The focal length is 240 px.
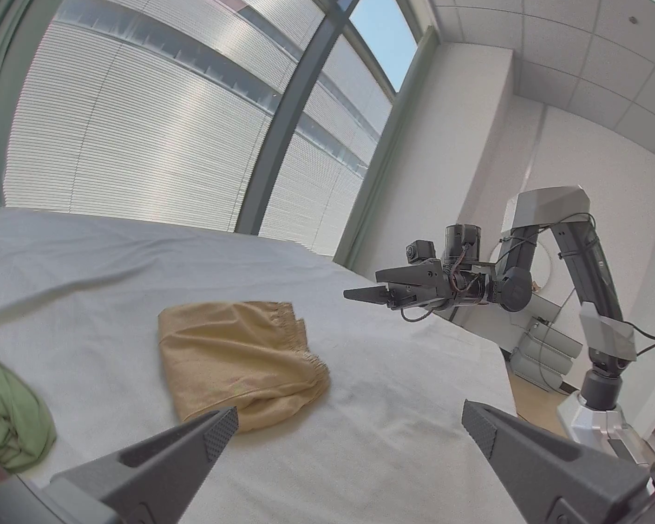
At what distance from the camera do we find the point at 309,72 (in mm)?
1286

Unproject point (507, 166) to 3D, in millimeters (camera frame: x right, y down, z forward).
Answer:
(1976, -1120, 2189)

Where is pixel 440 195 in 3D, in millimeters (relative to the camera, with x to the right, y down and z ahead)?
(957, -587, 1924)

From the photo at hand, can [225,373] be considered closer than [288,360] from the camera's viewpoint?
Yes

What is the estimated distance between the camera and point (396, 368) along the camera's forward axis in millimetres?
482

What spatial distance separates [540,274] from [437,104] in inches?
79.11

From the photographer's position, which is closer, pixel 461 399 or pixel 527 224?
pixel 527 224

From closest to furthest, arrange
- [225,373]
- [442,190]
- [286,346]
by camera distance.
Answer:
[225,373], [286,346], [442,190]

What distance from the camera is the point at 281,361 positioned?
0.322m

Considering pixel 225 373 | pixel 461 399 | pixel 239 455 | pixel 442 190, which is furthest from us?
pixel 442 190

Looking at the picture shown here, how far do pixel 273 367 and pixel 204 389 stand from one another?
103mm

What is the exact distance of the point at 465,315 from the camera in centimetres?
235.1

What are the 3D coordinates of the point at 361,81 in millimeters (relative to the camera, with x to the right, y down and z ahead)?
(247, -1453, 1686)

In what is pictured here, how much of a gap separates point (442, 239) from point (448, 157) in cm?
73.4

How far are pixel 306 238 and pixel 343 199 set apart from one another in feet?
1.590

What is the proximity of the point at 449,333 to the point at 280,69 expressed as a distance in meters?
1.707

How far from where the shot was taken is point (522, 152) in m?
2.108

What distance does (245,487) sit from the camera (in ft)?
0.549

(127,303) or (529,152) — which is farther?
(529,152)

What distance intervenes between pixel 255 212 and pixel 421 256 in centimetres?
128.4

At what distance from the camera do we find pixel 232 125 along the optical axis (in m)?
1.204

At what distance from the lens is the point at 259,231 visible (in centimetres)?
155.9

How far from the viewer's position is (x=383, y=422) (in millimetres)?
315
